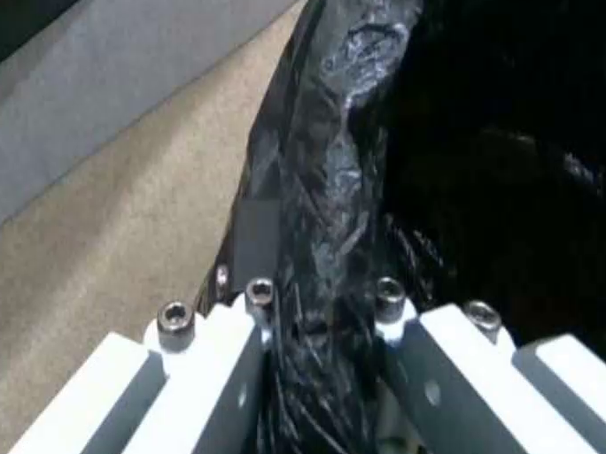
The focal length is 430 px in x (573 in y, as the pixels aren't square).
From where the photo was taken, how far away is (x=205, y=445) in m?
0.067

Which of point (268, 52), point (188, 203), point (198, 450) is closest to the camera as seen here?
point (198, 450)

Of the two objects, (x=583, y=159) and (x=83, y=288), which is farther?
(x=83, y=288)

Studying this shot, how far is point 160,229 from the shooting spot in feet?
1.712

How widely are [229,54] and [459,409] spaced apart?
2.192ft

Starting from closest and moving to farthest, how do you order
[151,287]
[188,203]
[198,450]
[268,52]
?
[198,450], [151,287], [188,203], [268,52]

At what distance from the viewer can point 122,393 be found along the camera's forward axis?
71mm

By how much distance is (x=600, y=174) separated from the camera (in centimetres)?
22.2

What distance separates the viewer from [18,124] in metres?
0.430

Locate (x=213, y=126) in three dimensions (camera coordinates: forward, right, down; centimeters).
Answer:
(61.4, -13.1, -10.9)

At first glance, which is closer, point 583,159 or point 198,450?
point 198,450

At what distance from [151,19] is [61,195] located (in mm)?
203

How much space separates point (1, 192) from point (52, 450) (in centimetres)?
50.4

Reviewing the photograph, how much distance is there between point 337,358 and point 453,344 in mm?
21

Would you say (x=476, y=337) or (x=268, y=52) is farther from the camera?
(x=268, y=52)

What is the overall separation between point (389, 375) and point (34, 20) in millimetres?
397

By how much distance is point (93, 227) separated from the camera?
0.509 meters

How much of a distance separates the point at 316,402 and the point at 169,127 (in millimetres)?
565

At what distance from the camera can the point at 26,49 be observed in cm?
39.5

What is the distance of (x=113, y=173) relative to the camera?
0.550 meters

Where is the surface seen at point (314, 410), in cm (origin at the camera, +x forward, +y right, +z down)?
(8.8, 0.2, 2.7)

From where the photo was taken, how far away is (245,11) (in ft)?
2.187

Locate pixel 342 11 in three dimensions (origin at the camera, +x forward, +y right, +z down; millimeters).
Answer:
(109, 10, -41)
